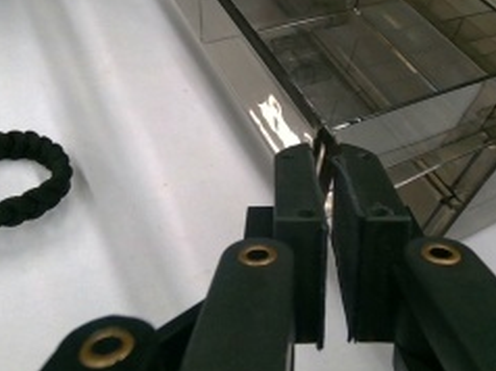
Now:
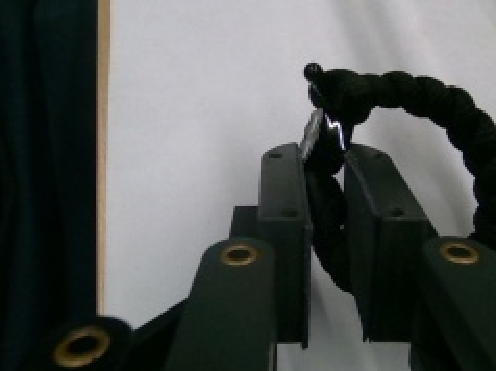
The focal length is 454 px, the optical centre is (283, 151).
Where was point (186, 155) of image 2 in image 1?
out of view
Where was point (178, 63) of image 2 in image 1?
out of view
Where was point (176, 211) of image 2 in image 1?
out of view
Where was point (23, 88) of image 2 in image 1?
out of view
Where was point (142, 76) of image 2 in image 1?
out of view
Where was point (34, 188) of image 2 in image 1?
out of view
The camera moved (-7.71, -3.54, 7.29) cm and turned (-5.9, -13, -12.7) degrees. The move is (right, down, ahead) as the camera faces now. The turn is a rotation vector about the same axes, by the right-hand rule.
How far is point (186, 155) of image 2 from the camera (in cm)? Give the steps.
In image 1: out of view, so can't triangulate
Estimated depth: about 13.5 cm
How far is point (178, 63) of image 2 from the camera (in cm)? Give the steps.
In image 1: out of view, so can't triangulate
Estimated depth: about 15.4 cm
